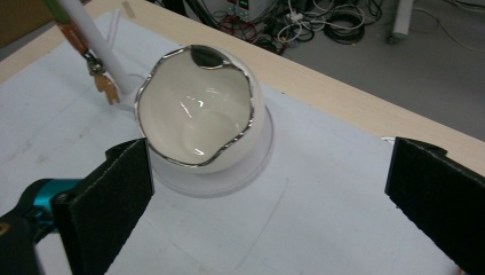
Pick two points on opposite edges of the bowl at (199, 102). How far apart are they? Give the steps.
Actual size ≈ 13.4 cm
Edges: (175, 50), (225, 168)
Size in the image = sqrt((225 - 175)^2 + (168 - 50)^2) = 128 px
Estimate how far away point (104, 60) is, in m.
0.304
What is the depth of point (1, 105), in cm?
37.9
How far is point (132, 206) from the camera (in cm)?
7.8
